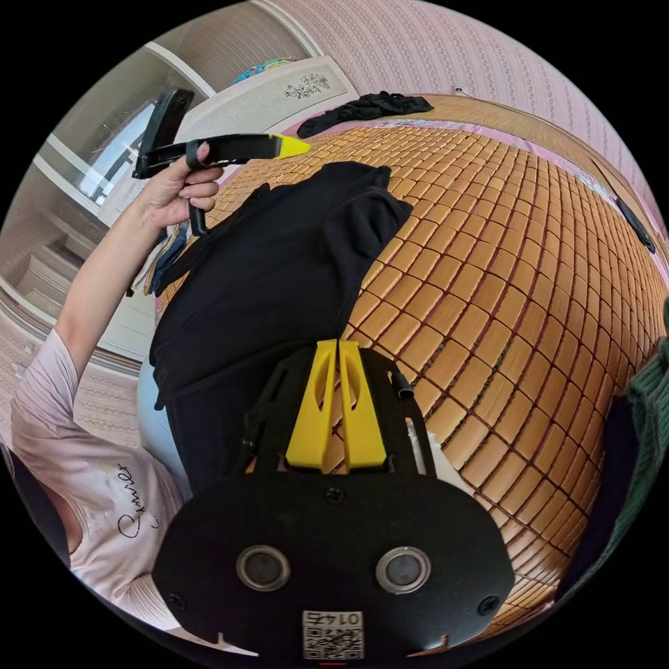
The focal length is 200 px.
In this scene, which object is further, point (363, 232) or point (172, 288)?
point (172, 288)

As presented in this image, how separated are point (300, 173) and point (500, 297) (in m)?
0.502

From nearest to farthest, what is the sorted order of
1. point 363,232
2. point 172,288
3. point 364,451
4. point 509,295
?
point 364,451
point 509,295
point 363,232
point 172,288

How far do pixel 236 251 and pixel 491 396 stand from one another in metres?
0.423

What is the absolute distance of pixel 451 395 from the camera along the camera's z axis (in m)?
0.134

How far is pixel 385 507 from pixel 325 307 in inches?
7.15

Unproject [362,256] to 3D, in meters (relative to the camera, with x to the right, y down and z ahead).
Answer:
(0.029, -0.097, 0.208)

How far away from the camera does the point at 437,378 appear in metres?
0.143

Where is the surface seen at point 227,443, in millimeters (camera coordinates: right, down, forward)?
(-138, 128, 205)

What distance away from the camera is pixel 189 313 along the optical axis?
0.319 metres

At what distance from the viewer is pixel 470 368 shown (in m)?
0.134

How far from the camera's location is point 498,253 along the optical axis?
0.148 m

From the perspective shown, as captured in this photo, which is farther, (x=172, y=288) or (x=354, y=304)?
(x=172, y=288)

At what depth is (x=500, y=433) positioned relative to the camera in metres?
0.108

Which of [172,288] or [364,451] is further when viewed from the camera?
[172,288]

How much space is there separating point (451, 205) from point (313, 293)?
0.691 ft

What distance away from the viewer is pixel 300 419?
0.070 metres

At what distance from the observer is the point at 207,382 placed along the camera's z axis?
0.244m

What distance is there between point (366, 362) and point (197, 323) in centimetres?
32.9

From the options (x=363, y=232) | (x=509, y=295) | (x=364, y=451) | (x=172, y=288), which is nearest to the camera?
(x=364, y=451)

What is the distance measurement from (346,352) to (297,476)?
0.228ft

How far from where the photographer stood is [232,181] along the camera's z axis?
678 millimetres

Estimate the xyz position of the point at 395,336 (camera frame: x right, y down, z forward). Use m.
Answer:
(0.052, -0.004, 0.169)
